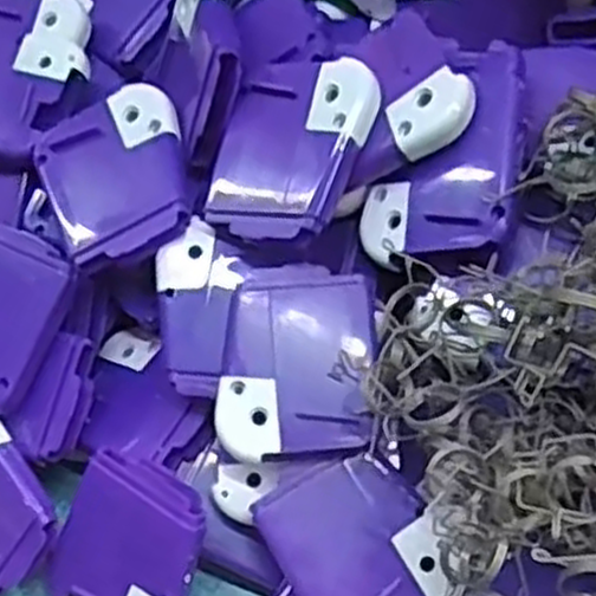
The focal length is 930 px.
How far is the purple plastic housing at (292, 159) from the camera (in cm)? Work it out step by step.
Edges: (331, 59), (249, 239)
Real span ≈ 6.5 cm
Apparent span = sqrt((331 - 249)^2 + (239 - 59)^2) = 198 px
Depth = focal length * real span / apparent span = 930 * 6.5 / 198 = 30.5 cm
